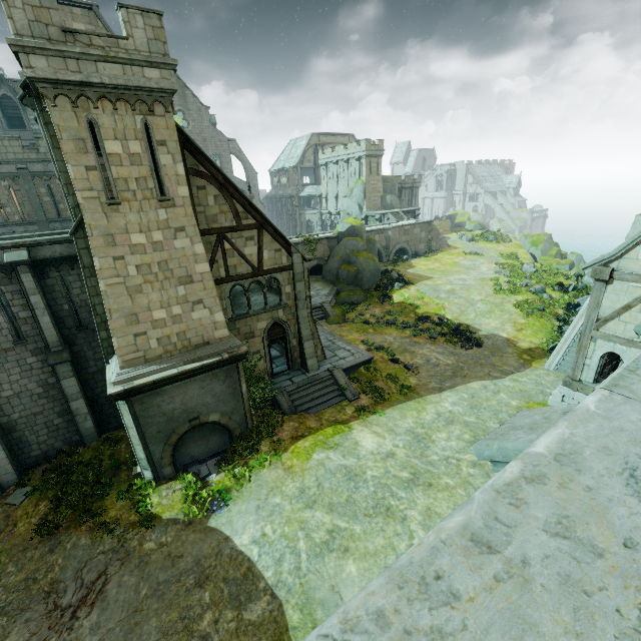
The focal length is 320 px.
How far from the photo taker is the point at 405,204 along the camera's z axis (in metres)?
60.2

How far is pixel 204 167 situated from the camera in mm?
14062

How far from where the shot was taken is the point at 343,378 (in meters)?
19.5

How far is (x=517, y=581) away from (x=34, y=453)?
20.8 m

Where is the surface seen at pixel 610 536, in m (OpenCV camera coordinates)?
(1.08, 0.80, 1.19)

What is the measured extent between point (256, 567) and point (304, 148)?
68.0m

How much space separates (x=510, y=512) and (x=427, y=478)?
535 inches

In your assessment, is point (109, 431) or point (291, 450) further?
point (109, 431)

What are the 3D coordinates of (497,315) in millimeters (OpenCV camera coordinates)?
(15383, -392, 27891)

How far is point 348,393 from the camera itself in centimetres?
1897

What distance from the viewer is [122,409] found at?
1238 cm

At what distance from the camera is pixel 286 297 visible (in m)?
18.3

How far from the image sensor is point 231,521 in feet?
40.1

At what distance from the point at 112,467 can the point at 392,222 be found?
4526 centimetres

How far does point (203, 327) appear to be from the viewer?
13570mm

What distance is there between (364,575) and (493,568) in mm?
11696

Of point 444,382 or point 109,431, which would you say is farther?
point 444,382

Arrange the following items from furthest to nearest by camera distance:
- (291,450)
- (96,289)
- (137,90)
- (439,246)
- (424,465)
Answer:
(439,246) → (291,450) → (424,465) → (96,289) → (137,90)

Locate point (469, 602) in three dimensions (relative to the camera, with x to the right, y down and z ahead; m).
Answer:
(0.48, 0.91, 1.04)

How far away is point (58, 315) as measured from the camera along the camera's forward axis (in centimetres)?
1452

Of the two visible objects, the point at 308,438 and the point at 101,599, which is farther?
the point at 308,438

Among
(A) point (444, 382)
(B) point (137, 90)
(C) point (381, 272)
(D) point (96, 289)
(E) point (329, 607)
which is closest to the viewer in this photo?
(E) point (329, 607)

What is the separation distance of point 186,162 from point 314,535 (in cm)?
1552
